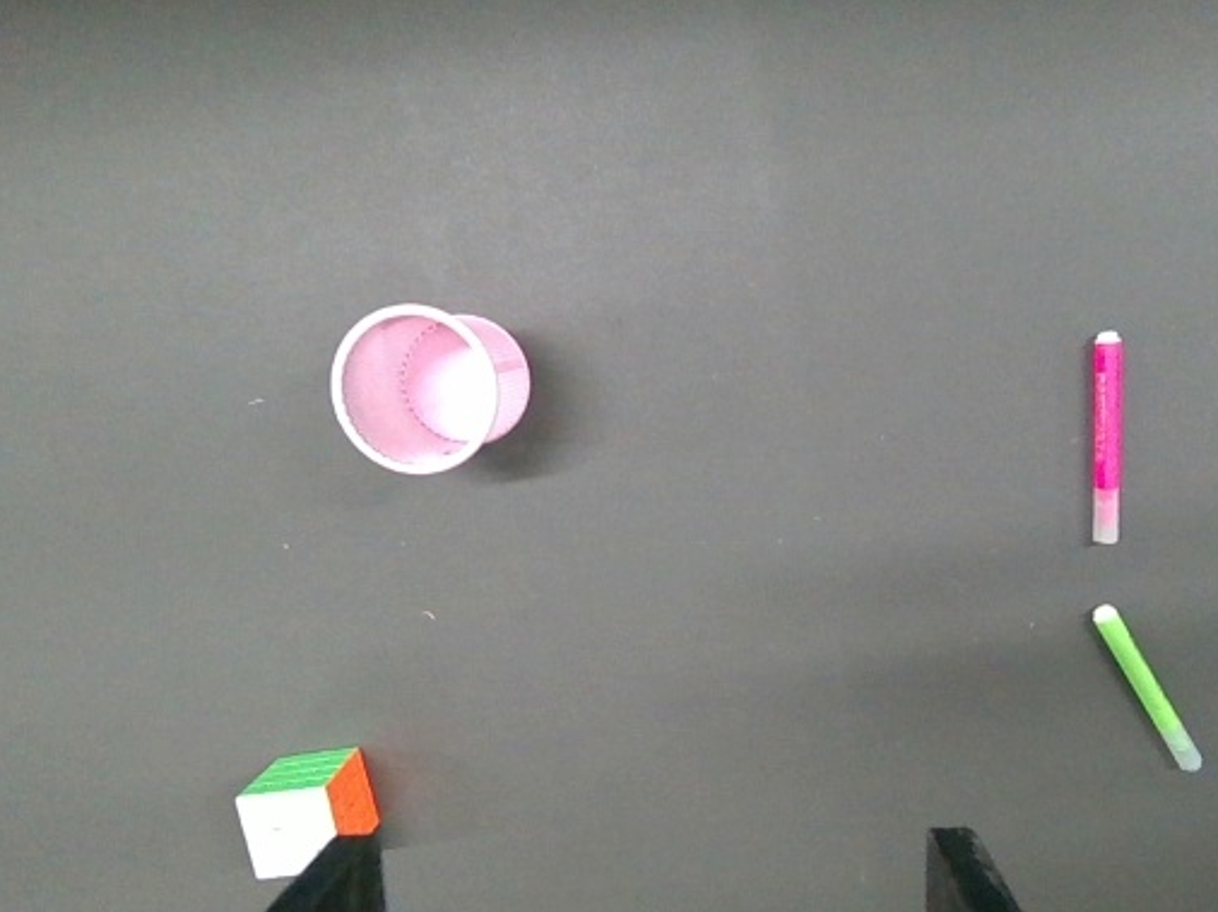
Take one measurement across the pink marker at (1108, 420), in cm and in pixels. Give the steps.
Actual size ~ 13.1 cm
Opposite edges: (1108, 333), (1108, 542)
Size in pixels = 542 - 333 = 209 px
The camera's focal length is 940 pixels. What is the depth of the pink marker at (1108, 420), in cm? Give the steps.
Depth = focal length * actual size / size in pixels = 940 * 13.1 / 209 = 58.9 cm
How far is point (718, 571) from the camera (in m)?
0.61
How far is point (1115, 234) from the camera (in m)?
0.56
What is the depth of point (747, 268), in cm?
56.8
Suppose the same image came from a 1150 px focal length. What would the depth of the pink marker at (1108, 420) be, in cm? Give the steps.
Depth = focal length * actual size / size in pixels = 1150 * 13.1 / 209 = 72.1 cm
